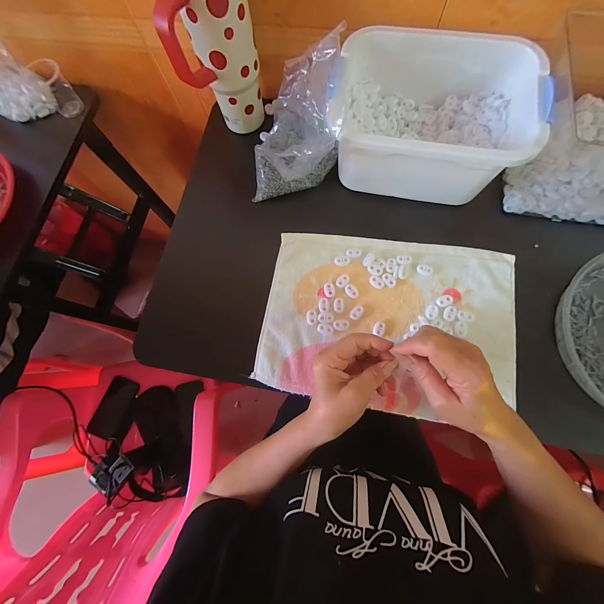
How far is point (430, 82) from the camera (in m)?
0.334
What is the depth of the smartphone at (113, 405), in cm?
80.9
